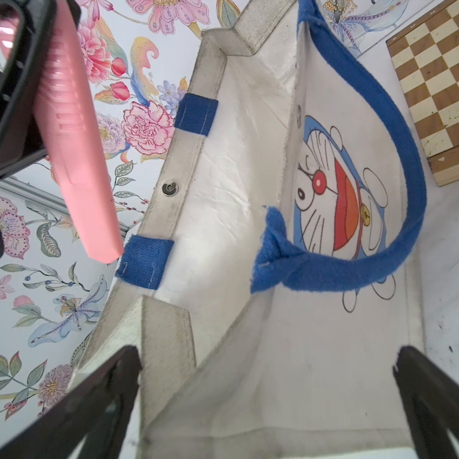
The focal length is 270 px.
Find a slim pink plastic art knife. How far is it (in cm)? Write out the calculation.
Position in the image: (76, 148)
Edge pixels: (50, 46), (95, 259)
Apparent span = √((95 - 50)² + (259 - 46)²) = 218 px
Physical span ≈ 11.8 cm
Distance from the camera = focal length × physical span / apparent span = 270 × 11.8 / 218 = 14.6 cm
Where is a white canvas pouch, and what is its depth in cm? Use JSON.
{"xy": [223, 190], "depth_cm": 26.9}
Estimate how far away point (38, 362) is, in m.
0.690
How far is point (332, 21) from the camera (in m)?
0.479
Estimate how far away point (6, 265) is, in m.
0.708
